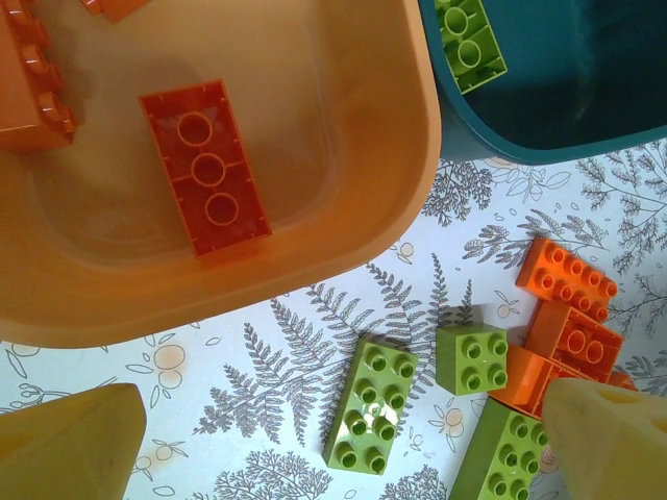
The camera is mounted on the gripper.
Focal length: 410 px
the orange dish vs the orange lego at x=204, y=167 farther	orange dish
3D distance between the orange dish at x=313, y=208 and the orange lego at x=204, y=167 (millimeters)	53
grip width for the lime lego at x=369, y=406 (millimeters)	32
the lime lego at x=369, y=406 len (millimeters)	62
